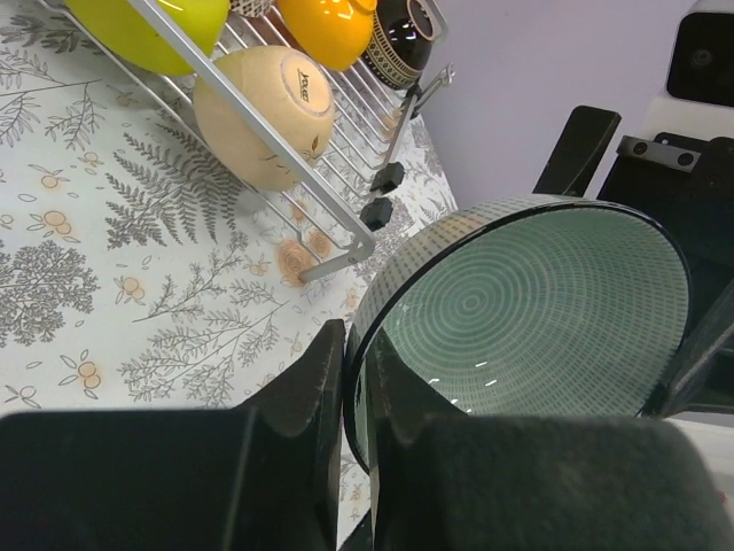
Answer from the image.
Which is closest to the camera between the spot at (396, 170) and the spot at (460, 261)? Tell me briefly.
It looks like the spot at (460, 261) is nearer.
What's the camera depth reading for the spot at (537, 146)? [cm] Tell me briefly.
It's roughly 66.1 cm from the lens.
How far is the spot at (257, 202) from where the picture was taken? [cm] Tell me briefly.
40.2 cm.
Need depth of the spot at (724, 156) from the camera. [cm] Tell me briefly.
It's roughly 19.1 cm from the lens.
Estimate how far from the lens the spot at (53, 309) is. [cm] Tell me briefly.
That's 26.4 cm.
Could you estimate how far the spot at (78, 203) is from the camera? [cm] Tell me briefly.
It's about 28.9 cm away.
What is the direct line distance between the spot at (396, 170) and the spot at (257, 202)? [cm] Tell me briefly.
~13.3 cm
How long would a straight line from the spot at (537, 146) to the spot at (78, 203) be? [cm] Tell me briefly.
I get 59.9 cm.
